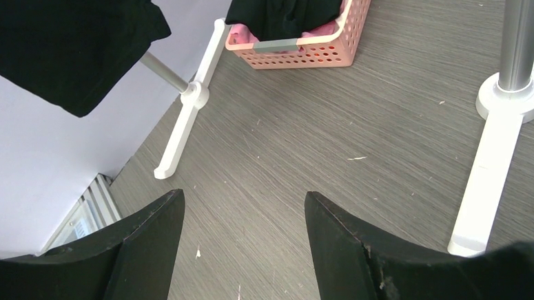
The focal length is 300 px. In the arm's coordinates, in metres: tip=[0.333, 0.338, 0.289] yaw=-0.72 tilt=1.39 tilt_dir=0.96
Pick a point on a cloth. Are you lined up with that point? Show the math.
Cloth: at (62, 41)
Where the gripper would land if lowered vertically: (362, 266)
Offset right in the picture: about -0.241 m
Offset up in the picture: about 0.237 m
Picture right, in the arm's axes = (cos(yaw), sin(yaw)) = (cos(-0.72), sin(-0.72)) = (0.752, -0.659)
Picture up, in the arm's axes = (-sin(yaw), cos(yaw)) = (0.659, 0.752)
Move = offset right * picture right + offset up * picture up = -0.241 * (0.752, -0.659) + 0.237 * (0.659, 0.752) = (-0.025, 0.337) m
Goal = tip + move = (0.333, 0.338) + (-0.025, 0.337) = (0.308, 0.675) m
Length of the move = sqrt((-0.025)^2 + 0.337^2) = 0.338 m
Lined up (within 0.02 m)? 0.338 >= 0.02, so no
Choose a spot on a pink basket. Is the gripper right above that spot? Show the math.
Pink basket: at (326, 51)
Where the gripper would land if lowered vertically: (362, 266)
Offset right in the picture: about 0.014 m, ignoring height (the point only appears left of the landing spot because of the viewpoint)
Offset up in the picture: about 0.295 m
Picture right, in the arm's axes = (cos(yaw), sin(yaw)) = (cos(-0.72), sin(-0.72)) = (0.752, -0.659)
Picture up, in the arm's axes = (-sin(yaw), cos(yaw)) = (0.659, 0.752)
Move = offset right * picture right + offset up * picture up = 0.014 * (0.752, -0.659) + 0.295 * (0.659, 0.752) = (0.205, 0.213) m
Goal = tip + move = (0.333, 0.338) + (0.205, 0.213) = (0.538, 0.551) m
Length of the move = sqrt(0.205^2 + 0.213^2) = 0.296 m
Lined up (within 0.02 m)? 0.296 >= 0.02, so no
